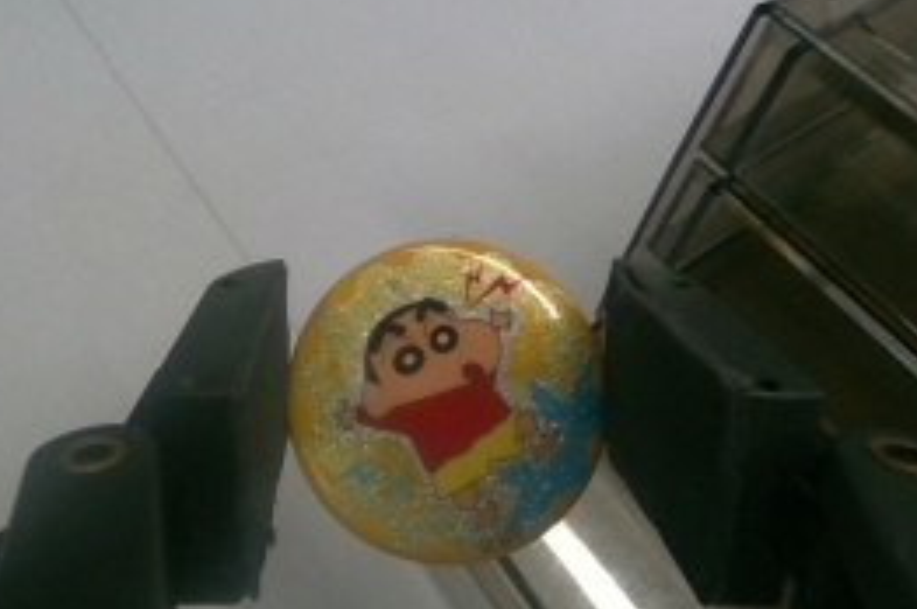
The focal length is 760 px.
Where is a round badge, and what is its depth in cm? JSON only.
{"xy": [446, 351], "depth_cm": 8.6}
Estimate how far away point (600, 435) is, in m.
0.088
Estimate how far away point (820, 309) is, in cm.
14.1
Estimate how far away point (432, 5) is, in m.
0.276
